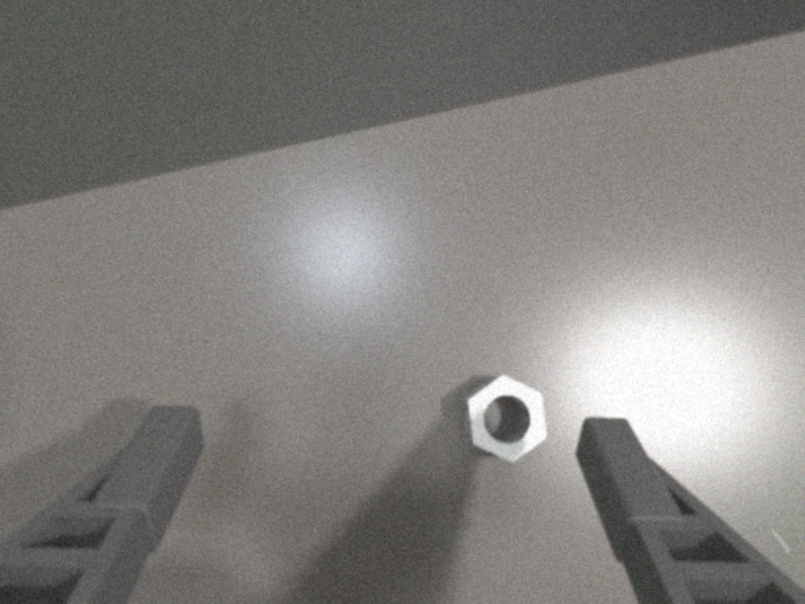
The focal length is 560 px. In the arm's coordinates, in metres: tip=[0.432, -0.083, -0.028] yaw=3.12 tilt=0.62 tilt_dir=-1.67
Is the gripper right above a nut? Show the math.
Nut: pixel (525, 428)
Spot straight below the gripper: (384, 420)
Gap right in the image ≈ 0.038 m
Gap up in the image ≈ -0.001 m
Image right, in the arm's axes = (cos(yaw), sin(yaw)) = (cos(3.12), sin(3.12)) = (-1.000, 0.022)
Image up, in the arm's axes = (-sin(yaw), cos(yaw)) = (-0.022, -1.000)
Move = gap right * image right + gap up * image up = 0.038 * (-1.000, 0.022) + (-0.001) * (-0.022, -1.000) = (-0.038, 0.002) m
Target = tip + move = (0.432, -0.083) + (-0.038, 0.002) = (0.394, -0.081) m
Distance to move = sqrt((-0.038)^2 + 0.002^2) = 0.038 m
Lined up (within 0.02 m)? 0.038 >= 0.02, so no
